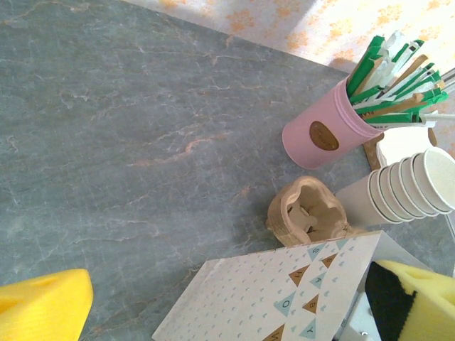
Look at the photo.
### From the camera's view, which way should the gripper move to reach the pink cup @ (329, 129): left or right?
Right

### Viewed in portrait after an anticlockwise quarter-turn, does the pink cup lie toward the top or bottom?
Top

